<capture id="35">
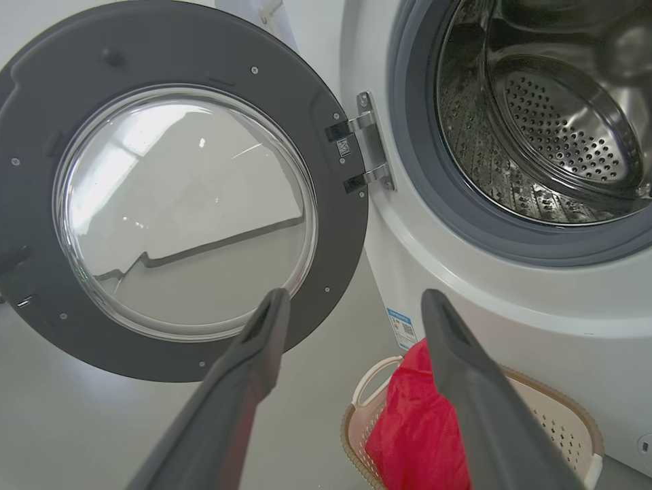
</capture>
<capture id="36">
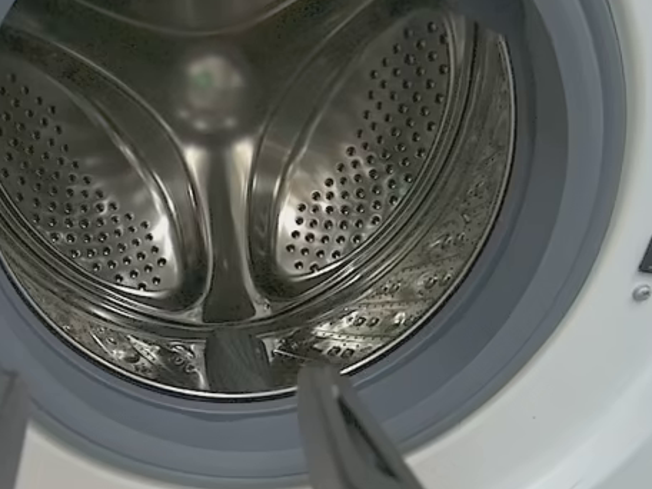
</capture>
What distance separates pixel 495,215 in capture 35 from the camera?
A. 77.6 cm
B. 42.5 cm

B

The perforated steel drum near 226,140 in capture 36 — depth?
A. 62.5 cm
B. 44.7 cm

A

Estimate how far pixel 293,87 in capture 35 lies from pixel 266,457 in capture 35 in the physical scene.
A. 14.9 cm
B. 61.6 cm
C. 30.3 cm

B

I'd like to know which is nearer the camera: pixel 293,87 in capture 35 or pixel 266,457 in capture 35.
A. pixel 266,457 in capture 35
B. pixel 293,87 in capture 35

B

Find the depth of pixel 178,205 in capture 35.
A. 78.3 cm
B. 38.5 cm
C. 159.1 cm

B

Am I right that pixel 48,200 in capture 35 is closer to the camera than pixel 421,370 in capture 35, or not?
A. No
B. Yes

B

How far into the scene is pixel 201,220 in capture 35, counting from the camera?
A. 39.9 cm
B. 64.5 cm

A

